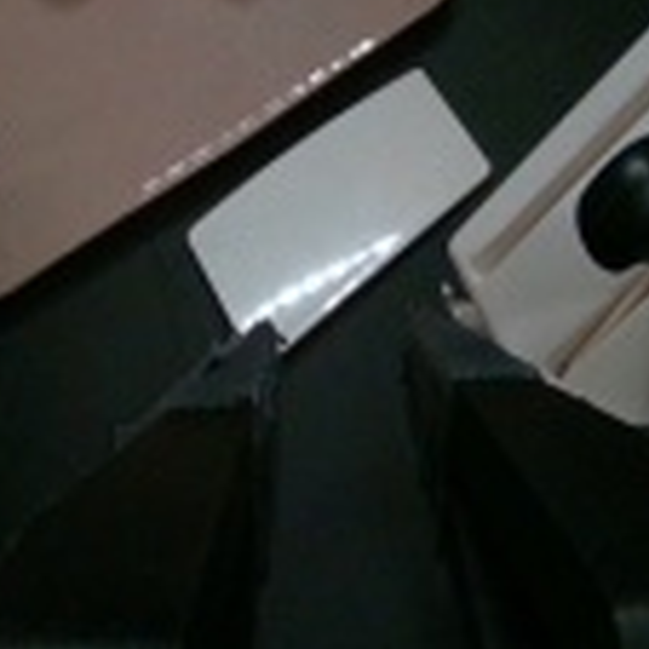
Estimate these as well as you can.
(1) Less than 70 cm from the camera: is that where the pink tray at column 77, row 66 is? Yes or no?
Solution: yes
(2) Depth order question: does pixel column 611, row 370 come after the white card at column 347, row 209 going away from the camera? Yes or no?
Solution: no
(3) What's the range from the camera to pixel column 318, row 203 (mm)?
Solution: 335 mm or so.
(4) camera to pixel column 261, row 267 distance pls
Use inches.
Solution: Its depth is about 12.9 in.
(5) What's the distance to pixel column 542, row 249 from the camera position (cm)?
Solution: I'd estimate 21.6 cm.
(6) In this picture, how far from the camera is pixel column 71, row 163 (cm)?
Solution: Roughly 34.7 cm.
